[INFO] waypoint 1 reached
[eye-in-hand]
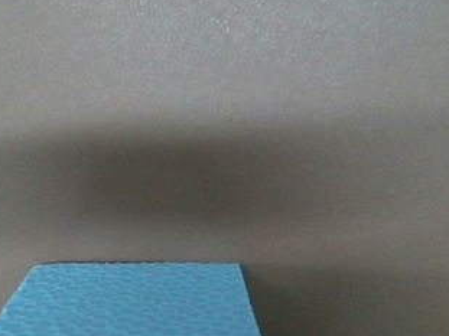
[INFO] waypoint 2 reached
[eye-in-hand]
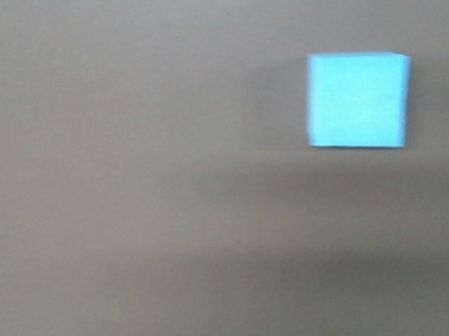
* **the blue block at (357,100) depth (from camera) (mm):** 392
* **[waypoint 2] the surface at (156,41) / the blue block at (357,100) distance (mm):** 161
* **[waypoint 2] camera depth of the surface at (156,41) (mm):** 441
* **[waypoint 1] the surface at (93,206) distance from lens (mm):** 153
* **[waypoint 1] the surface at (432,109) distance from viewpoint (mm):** 151
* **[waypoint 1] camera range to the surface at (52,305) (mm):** 129
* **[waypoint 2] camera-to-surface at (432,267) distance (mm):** 471
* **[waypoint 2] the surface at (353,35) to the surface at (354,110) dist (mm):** 69
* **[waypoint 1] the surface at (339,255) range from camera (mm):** 159
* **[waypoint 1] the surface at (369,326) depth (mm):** 163
